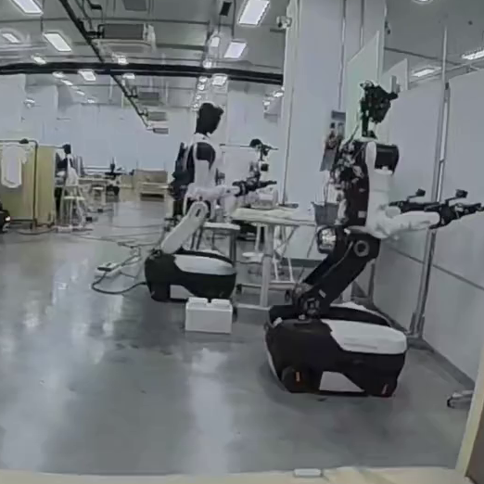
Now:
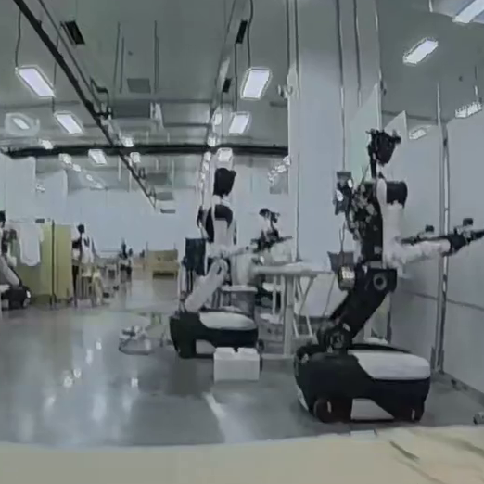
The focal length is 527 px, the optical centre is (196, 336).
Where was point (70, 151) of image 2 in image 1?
[60, 68]
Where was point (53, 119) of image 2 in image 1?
[41, 36]
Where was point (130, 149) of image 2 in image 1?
[122, 68]
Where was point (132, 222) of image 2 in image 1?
[122, 140]
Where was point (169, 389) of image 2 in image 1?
[137, 339]
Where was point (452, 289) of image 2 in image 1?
[438, 256]
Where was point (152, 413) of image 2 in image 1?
[115, 370]
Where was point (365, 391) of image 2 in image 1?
[336, 364]
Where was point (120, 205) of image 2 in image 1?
[110, 122]
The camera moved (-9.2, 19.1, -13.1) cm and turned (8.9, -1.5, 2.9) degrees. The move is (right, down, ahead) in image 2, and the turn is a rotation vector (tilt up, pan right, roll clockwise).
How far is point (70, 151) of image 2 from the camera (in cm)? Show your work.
Match in image 1: (60, 68)
Lens distortion: too large to triangulate
Estimated depth: about 757.9 cm
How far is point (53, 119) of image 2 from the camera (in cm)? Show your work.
Match in image 1: (41, 36)
Lens distortion: too large to triangulate
Estimated depth: about 767.4 cm
